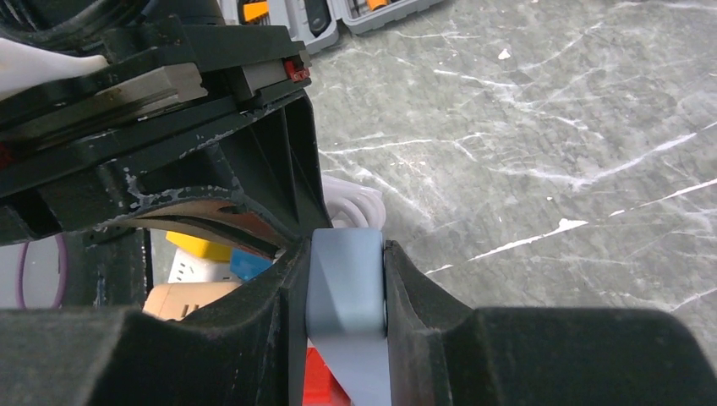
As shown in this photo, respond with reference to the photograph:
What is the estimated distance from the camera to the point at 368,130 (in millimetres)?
382

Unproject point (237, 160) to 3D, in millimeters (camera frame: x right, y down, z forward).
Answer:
(-45, -14, 128)

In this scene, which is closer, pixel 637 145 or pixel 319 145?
pixel 637 145

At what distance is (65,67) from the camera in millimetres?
71

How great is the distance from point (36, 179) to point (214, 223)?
6.1 cm

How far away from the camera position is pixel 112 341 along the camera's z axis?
0.04m

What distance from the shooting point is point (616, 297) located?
280mm

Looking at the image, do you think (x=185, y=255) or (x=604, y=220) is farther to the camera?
(x=185, y=255)

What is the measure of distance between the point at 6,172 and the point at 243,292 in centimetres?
5.5

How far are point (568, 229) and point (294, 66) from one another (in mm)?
267

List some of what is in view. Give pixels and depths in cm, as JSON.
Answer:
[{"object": "pale blue-grey socket", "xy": [347, 296], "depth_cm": 12.4}]

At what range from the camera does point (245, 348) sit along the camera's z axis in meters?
0.07

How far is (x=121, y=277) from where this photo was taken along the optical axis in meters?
0.42

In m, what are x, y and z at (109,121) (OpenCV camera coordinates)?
(-0.053, -0.017, 0.075)

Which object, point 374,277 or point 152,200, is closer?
point 152,200

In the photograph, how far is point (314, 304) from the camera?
12.3 cm

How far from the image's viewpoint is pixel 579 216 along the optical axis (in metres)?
0.30

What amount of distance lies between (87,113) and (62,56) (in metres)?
0.01
